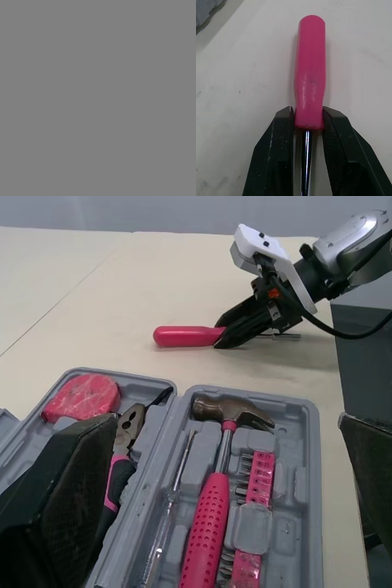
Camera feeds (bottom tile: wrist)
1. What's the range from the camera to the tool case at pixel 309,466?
Around 9.2 in.
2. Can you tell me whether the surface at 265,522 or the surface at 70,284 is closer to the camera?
The surface at 265,522.
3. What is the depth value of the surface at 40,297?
Around 19.0 in.
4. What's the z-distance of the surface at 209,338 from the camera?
Around 14.5 in.
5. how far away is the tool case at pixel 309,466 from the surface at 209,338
Around 7.5 in.
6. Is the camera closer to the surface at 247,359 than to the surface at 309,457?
Nope.
